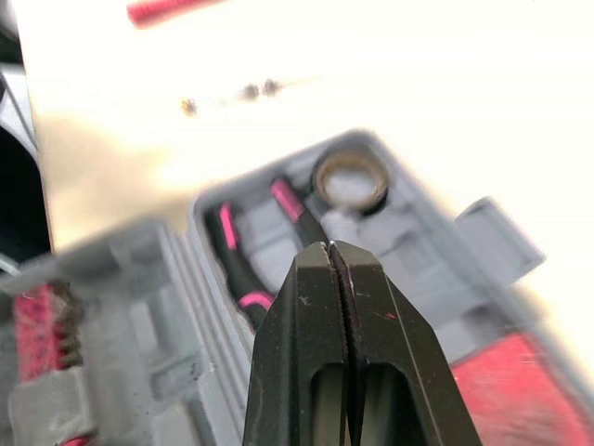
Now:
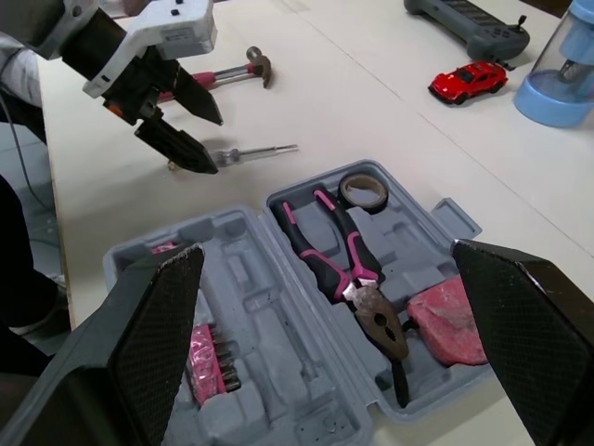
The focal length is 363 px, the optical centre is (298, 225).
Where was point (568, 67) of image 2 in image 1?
out of view
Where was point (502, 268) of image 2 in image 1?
on the gripper
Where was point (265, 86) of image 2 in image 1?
out of view
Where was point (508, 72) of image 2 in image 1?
out of view
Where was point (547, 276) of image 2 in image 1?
on the gripper
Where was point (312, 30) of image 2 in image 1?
out of view
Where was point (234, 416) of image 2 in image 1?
out of view
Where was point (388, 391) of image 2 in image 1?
out of view
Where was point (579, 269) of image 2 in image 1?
out of view
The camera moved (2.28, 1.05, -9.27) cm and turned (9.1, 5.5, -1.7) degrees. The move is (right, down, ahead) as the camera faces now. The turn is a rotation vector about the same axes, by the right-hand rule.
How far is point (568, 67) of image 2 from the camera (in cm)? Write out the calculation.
In image 1: out of view, so can't triangulate
Depth by eye ≈ 38.4 cm
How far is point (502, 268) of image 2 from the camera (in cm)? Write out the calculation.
In image 1: it moves with the camera, so can't triangulate
Depth by eye ≈ 7.8 cm
